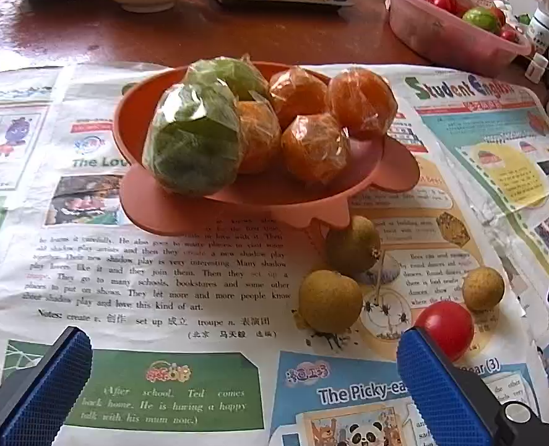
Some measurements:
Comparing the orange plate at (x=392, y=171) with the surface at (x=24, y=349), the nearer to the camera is the surface at (x=24, y=349).
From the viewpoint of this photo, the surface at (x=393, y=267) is 19.1 cm away.
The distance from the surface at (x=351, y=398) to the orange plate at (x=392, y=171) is 11.9 cm.
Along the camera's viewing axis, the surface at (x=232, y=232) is 18.5 cm out.
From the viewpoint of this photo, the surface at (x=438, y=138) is 28.7 cm away.
